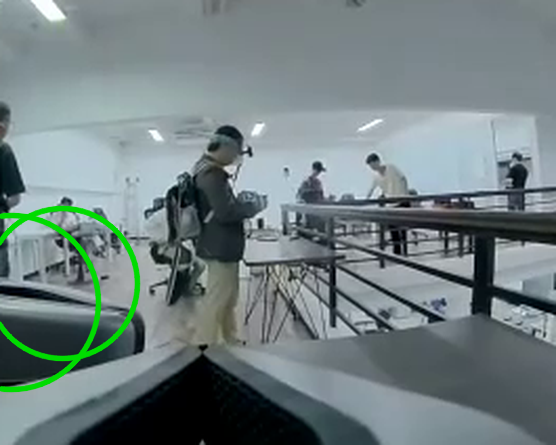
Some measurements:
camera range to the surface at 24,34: 272 centimeters
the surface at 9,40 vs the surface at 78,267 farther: The surface at 78,267
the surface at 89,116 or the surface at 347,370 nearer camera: The surface at 347,370
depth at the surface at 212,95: 348 centimeters
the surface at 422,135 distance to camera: 549 centimeters
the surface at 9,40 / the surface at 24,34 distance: 21 centimeters
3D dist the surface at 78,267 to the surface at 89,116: 244 centimeters
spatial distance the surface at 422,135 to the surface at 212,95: 388 centimeters
